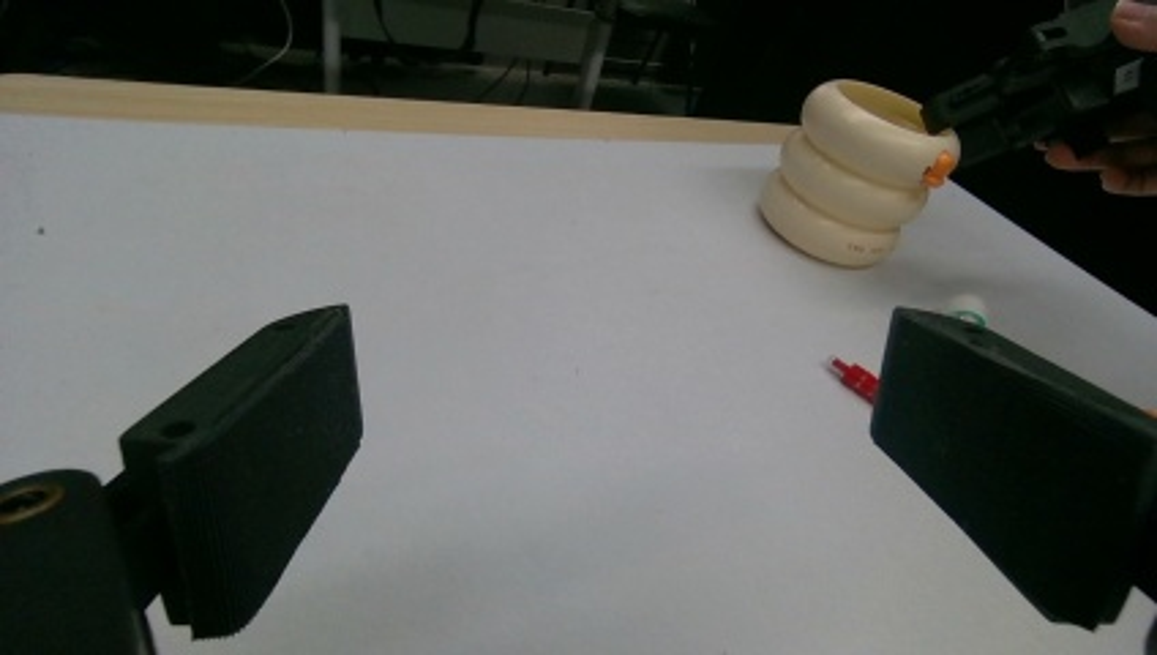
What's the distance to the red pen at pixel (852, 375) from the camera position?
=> 31.7 centimeters
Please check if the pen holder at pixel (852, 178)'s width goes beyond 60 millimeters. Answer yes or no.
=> yes
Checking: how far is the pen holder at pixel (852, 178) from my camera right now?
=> 37.6 centimeters
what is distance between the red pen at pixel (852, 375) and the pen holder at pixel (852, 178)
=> 13.7 centimeters
